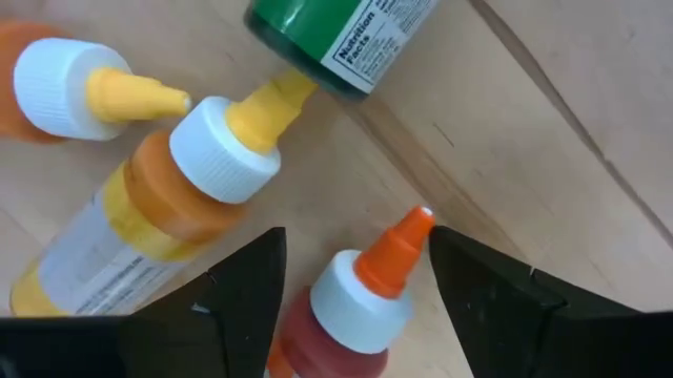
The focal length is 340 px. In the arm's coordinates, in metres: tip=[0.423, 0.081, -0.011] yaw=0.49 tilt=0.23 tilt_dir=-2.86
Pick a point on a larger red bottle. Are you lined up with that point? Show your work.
Larger red bottle: at (349, 314)
Going straight down, the gripper lands at: (369, 247)
Gap right in the picture ≈ -0.002 m
Gap up in the picture ≈ -0.009 m
Picture right, in the arm's axes = (cos(yaw), sin(yaw)) = (cos(0.49), sin(0.49)) = (0.882, 0.471)
Picture up, in the arm's axes = (-sin(yaw), cos(yaw)) = (-0.471, 0.882)
Move = gap right × picture right + gap up × picture up = -0.002 × (0.882, 0.471) + (-0.009) × (-0.471, 0.882) = (0.002, -0.009) m
Goal = tip + move = (0.423, 0.081) + (0.002, -0.009) = (0.425, 0.072) m
Length of the move = √(0.002² + (-0.009)²) = 0.009 m
Lined up (within 0.02 m)? 0.009 < 0.02, so yes
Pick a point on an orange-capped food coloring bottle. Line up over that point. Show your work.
Orange-capped food coloring bottle: at (185, 167)
Going straight down, the gripper lands at: (369, 247)
Gap right in the picture ≈ -0.039 m
Gap up in the picture ≈ 0.032 m
Picture right, in the arm's axes = (cos(yaw), sin(yaw)) = (cos(0.49), sin(0.49)) = (0.882, 0.471)
Picture up, in the arm's axes = (-sin(yaw), cos(yaw)) = (-0.471, 0.882)
Move = gap right × picture right + gap up × picture up = -0.039 × (0.882, 0.471) + 0.032 × (-0.471, 0.882) = (-0.049, 0.010) m
Goal = tip + move = (0.423, 0.081) + (-0.049, 0.010) = (0.374, 0.091) m
Length of the move = √((-0.049)² + 0.010²) = 0.050 m
Lined up before moving (within 0.02 m)? 0.050 ≥ 0.02, so no
